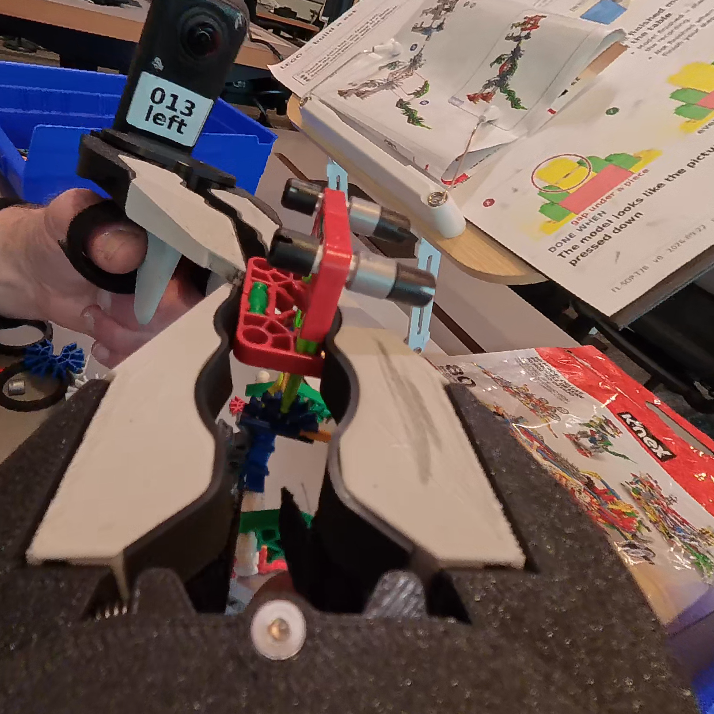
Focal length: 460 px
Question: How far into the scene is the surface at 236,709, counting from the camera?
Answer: 4.6 cm.

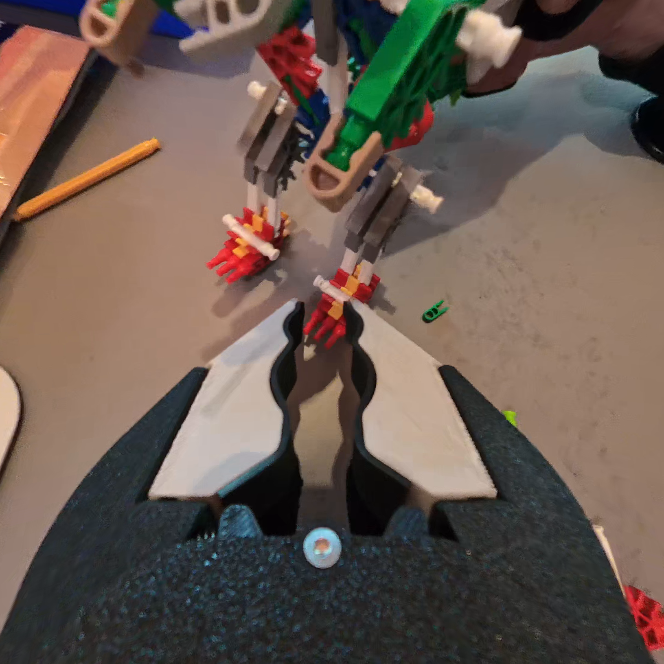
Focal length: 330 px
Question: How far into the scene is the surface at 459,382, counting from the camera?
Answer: 9.0 cm.

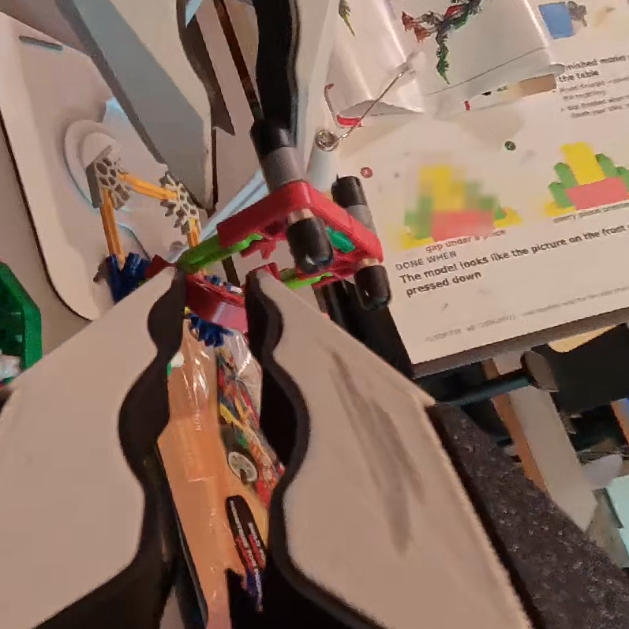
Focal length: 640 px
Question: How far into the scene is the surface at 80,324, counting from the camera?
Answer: 36.8 cm.

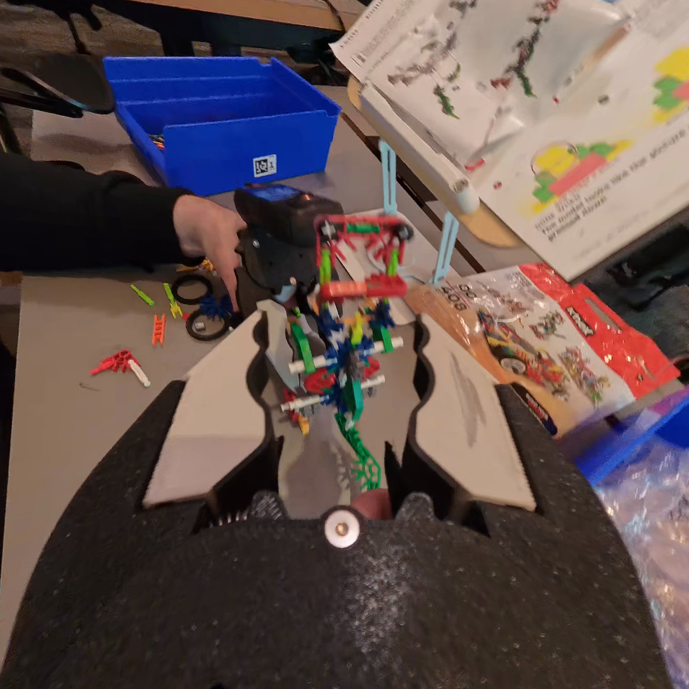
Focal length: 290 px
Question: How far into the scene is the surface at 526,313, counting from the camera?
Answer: 43.1 cm.

